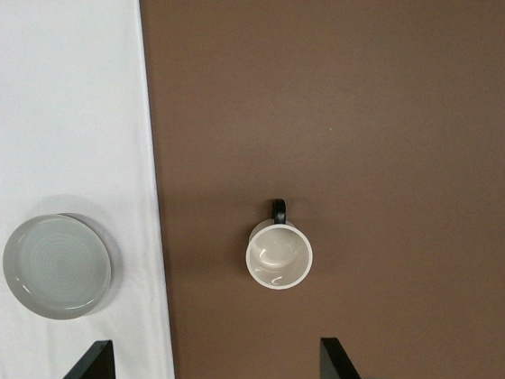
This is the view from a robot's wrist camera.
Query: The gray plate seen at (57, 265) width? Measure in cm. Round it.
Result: 19 centimetres
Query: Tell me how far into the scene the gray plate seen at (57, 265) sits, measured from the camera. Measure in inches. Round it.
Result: 23 inches
